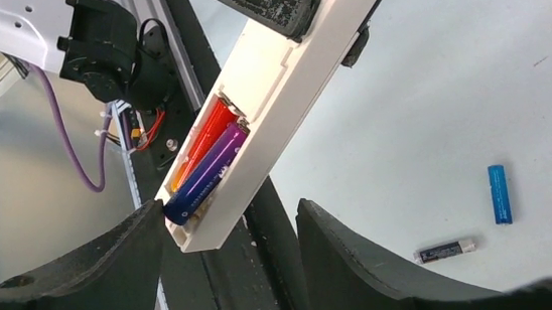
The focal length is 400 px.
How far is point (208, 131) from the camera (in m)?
0.144
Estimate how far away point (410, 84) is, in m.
0.344
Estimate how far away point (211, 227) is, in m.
0.151
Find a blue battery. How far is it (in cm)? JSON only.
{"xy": [497, 170], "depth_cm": 28.6}
